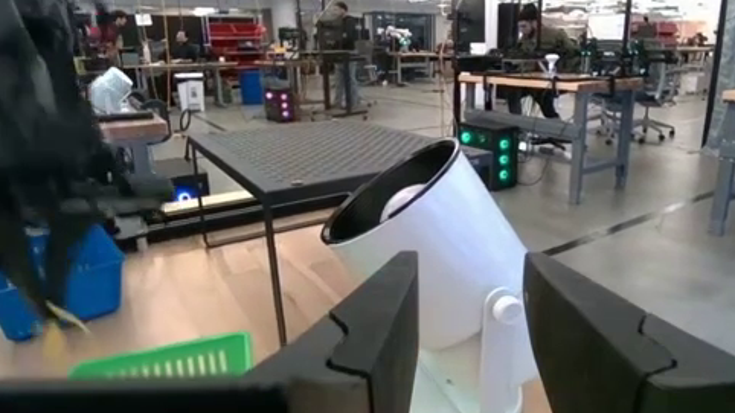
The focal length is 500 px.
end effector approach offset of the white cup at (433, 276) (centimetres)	15
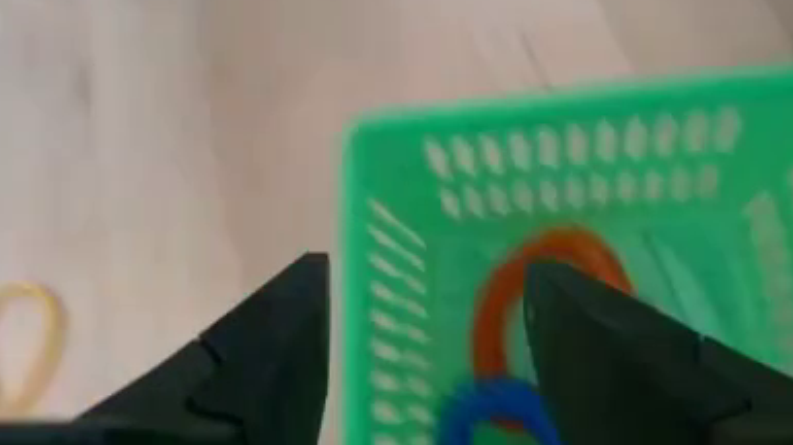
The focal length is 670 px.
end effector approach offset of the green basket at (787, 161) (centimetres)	5
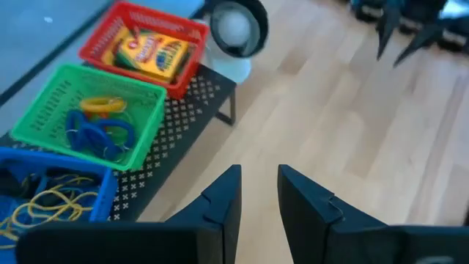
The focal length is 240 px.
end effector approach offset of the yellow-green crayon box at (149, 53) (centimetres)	28
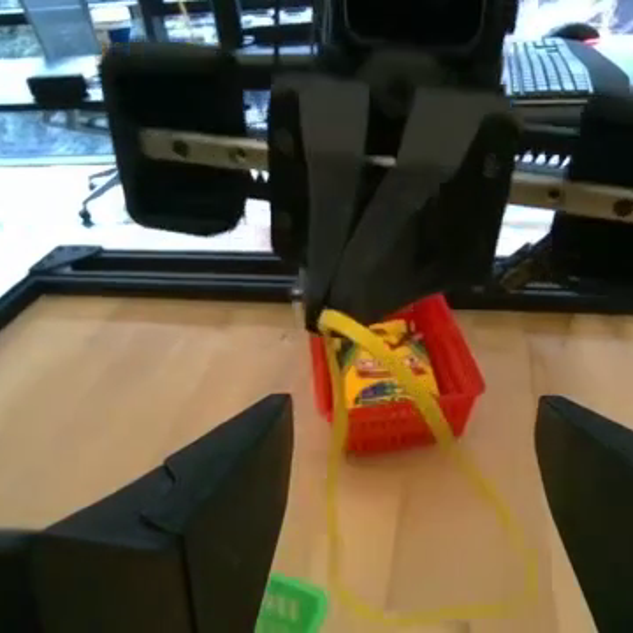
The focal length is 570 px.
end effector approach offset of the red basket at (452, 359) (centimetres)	30
